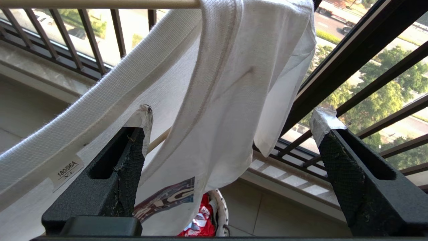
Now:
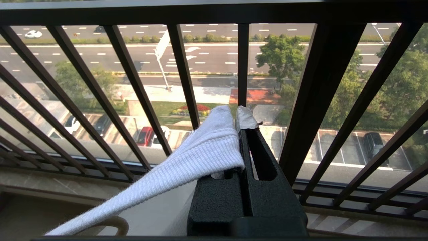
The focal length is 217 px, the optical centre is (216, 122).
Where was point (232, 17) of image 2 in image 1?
out of view
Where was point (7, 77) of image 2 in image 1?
out of view
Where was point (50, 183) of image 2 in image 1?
[40, 67]
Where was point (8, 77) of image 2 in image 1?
out of view
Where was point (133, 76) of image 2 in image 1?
out of view
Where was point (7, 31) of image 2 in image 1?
out of view
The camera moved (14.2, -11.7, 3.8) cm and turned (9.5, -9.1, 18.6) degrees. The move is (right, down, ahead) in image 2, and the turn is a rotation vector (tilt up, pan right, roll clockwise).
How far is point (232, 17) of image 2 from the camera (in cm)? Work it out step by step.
Same point in image 1: out of view, so can't triangulate
Depth ~ 32.7 cm
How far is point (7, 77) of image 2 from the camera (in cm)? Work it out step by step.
Same point in image 1: out of view, so can't triangulate
Depth ~ 51.3 cm
